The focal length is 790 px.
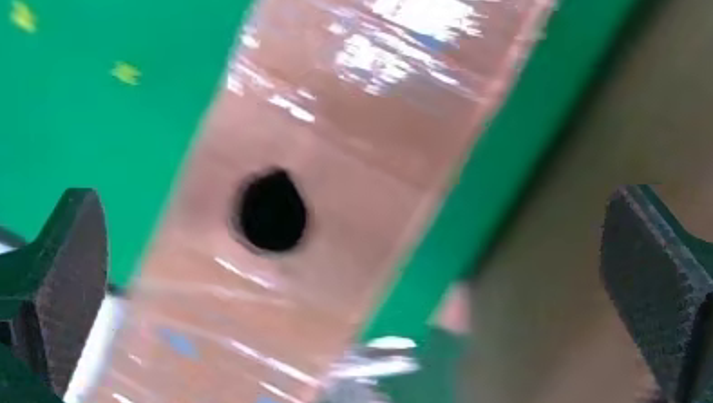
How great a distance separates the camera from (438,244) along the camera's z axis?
405 mm

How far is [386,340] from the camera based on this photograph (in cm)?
43.3

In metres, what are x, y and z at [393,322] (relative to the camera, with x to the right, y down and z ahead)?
(0.019, 0.064, 0.427)

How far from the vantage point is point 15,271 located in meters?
0.116

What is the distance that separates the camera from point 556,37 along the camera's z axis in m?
0.354

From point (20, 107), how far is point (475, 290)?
0.257m

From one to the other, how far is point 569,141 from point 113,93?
22.6cm

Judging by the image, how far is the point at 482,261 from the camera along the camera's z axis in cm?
40.7

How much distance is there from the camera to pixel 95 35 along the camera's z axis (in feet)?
1.265

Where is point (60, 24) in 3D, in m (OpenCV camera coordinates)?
(-0.150, -0.090, 0.386)

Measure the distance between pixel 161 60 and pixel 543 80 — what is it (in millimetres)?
184

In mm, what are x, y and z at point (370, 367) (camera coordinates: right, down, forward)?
(7, 91, 442)

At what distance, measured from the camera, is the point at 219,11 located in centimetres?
37.1

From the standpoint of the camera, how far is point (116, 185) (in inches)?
16.49

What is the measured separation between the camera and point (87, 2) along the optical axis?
379 millimetres
